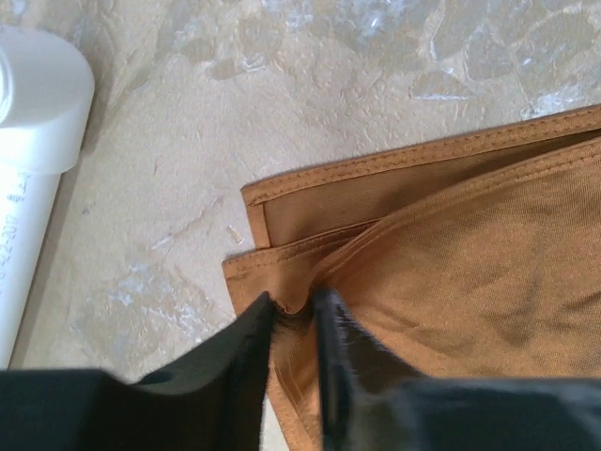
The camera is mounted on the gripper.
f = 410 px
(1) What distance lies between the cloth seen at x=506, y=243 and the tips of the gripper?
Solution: ~3.3 inches
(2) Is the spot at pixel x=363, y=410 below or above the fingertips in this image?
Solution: below
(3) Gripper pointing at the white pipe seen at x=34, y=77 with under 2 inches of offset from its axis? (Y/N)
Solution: N
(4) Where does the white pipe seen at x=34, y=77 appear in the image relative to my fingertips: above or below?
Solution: above
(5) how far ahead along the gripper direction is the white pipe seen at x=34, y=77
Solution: ~1.7 inches
